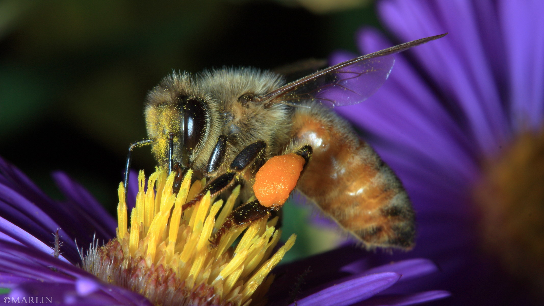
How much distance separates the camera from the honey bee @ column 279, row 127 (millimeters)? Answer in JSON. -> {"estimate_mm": 35}
